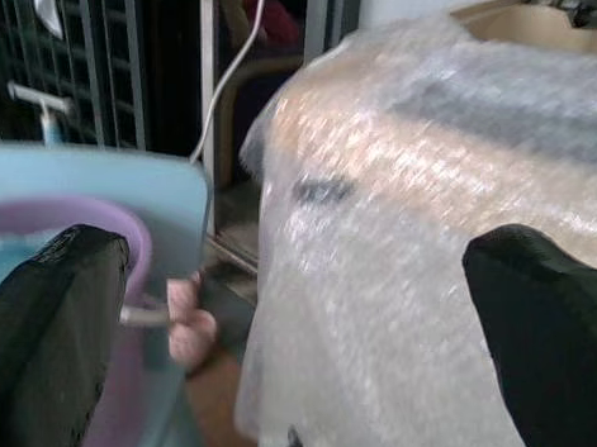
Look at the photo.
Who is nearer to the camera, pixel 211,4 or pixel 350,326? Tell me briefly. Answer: It's pixel 350,326.
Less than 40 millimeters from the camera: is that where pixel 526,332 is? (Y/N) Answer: N
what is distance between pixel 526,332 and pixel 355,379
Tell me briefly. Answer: 270 millimeters or so.
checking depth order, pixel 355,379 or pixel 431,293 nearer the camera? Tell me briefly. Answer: I'd say pixel 431,293.
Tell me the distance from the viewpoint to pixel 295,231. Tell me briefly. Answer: About 360 millimeters.
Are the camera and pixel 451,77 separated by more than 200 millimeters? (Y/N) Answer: Y
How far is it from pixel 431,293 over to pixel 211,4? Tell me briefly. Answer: Around 1136 millimeters.
